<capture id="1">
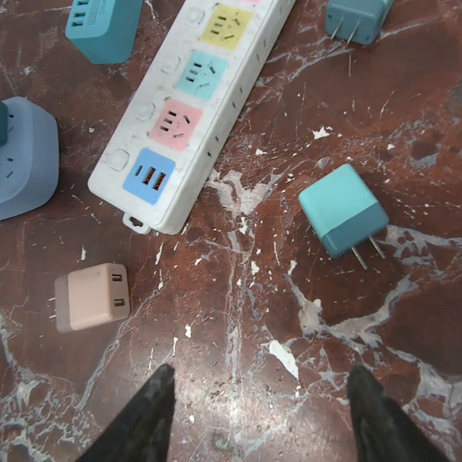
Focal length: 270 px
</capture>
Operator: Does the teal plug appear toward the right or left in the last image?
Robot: right
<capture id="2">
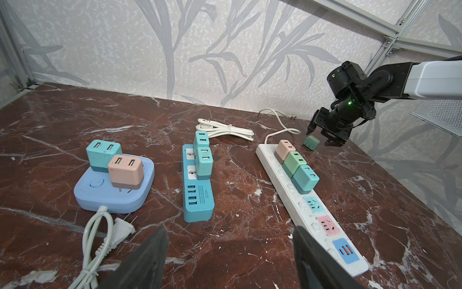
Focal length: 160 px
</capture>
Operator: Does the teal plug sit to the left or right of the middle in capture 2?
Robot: left
